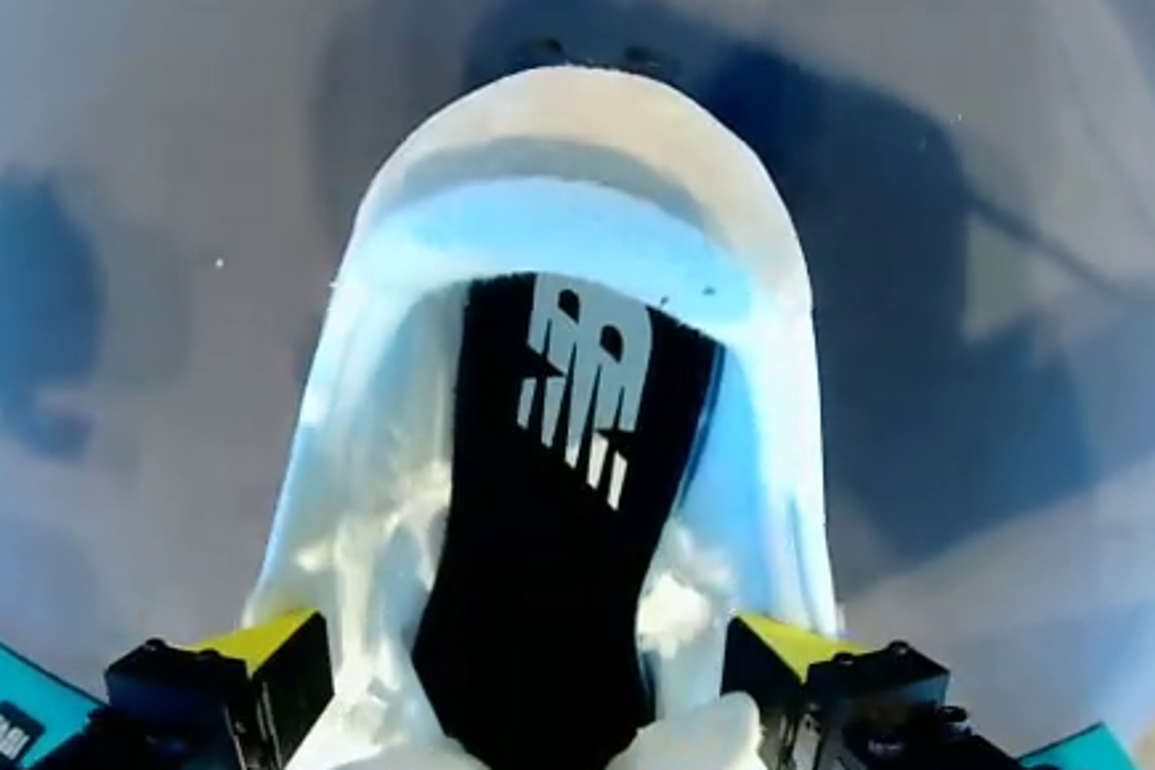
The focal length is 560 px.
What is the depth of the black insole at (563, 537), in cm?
13.8
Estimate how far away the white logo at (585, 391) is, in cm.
12.8
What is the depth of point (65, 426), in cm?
19.4
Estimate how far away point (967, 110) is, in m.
0.13
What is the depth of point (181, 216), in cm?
16.3
